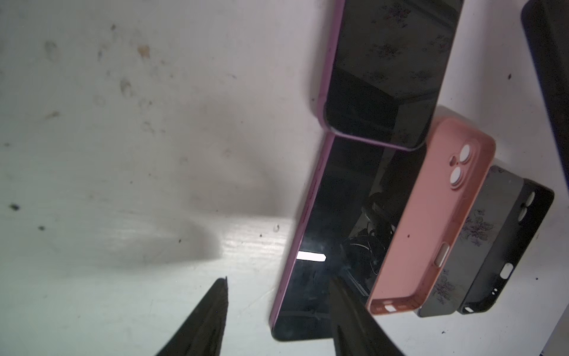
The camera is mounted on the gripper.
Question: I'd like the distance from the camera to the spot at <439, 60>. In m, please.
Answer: 0.115m

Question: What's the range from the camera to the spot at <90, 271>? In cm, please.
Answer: 8.8cm

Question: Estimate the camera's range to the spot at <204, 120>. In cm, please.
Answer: 8.9cm

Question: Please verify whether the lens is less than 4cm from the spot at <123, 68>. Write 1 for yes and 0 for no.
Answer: 0

